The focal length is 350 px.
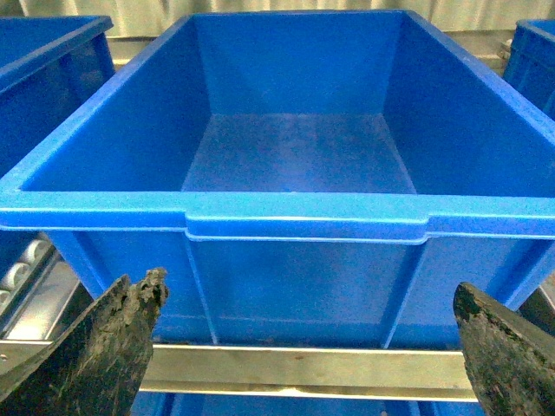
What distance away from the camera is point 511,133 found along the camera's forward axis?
25.0cm

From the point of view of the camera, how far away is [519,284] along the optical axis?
20.5 centimetres

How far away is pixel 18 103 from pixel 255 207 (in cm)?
37.8

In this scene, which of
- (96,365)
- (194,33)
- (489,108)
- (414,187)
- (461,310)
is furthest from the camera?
(194,33)

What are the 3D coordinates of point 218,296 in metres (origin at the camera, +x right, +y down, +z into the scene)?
(-0.040, 0.058, 0.234)

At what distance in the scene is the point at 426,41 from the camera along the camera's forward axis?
43.2cm

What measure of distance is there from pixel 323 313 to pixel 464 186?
0.184 meters

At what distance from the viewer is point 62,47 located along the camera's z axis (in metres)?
0.453

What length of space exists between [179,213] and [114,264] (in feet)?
0.272

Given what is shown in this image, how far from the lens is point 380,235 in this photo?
6.46 inches

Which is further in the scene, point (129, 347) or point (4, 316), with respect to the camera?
point (4, 316)

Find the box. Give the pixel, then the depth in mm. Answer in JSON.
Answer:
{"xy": [304, 212], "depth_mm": 164}

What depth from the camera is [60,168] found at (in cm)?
21.6

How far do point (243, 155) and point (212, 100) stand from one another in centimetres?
15.4

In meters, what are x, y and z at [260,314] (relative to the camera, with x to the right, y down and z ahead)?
(-0.012, 0.074, 0.249)

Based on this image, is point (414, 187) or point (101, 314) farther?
point (414, 187)

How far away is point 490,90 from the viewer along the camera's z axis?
279 millimetres

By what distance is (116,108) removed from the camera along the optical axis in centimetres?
28.8
